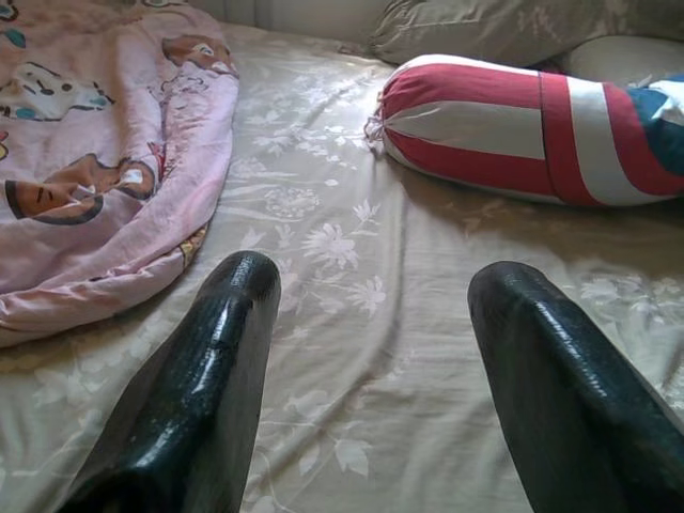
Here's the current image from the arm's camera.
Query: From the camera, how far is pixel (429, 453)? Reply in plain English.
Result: It's about 0.406m away.
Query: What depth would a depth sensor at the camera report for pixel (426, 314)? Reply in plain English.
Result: Looks like 0.535m.
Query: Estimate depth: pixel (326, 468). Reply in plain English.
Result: About 0.383m.
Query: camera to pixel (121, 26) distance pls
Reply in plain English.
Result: Around 0.917m.
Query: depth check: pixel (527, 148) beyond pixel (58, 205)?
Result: yes
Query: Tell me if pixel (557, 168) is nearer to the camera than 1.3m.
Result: yes
